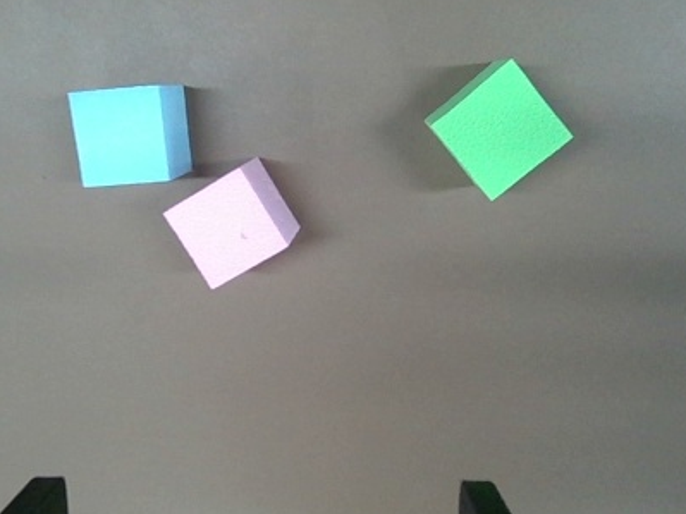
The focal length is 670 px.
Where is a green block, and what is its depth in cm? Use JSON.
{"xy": [499, 129], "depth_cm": 39.8}
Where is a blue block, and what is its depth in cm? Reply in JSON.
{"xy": [129, 129], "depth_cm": 42.3}
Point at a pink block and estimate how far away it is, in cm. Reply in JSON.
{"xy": [232, 224], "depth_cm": 43.1}
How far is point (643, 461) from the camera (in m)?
0.51
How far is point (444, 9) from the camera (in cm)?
44.1
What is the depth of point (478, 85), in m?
0.40
